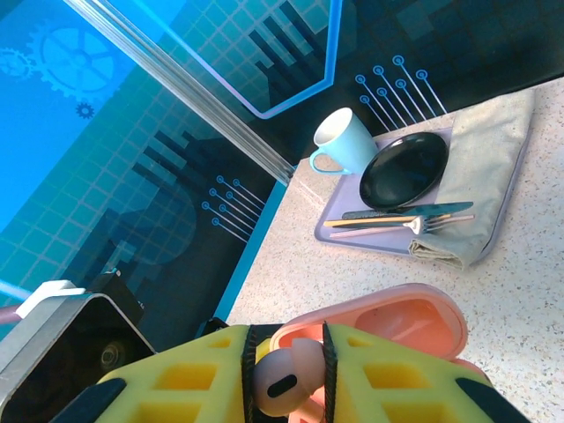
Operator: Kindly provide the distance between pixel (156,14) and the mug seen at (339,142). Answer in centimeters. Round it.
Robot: 43cm
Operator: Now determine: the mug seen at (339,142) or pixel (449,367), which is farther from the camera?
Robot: the mug seen at (339,142)
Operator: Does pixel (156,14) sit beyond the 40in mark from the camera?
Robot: nope
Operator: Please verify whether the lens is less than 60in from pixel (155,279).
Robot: yep
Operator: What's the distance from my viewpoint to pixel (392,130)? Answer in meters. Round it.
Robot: 0.66m
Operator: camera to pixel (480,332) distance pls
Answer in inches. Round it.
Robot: 14in
